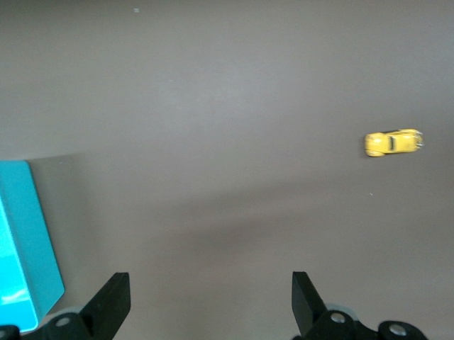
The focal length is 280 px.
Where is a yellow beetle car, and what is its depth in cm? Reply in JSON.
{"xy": [406, 139], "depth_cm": 53.9}
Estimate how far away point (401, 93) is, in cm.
55.2
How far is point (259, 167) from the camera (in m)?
0.571
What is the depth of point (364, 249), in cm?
60.1
